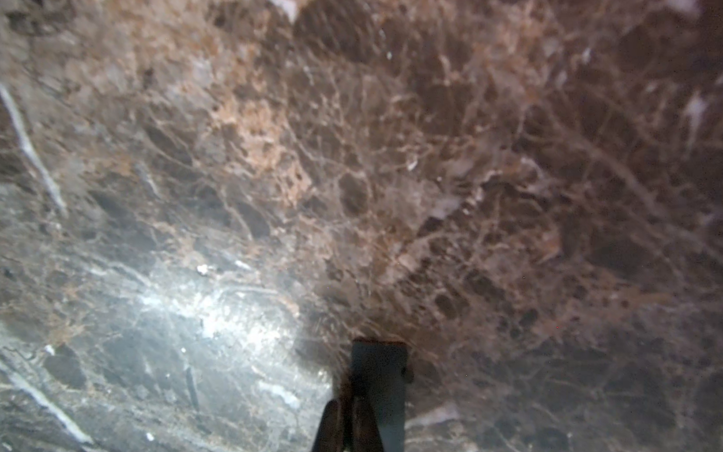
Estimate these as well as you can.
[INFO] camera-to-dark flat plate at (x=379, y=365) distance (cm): 9.1
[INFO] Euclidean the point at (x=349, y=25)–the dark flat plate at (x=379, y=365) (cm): 8.7
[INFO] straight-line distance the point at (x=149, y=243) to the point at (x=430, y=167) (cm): 8.5
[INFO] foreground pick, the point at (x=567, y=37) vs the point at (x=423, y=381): point at (x=567, y=37)
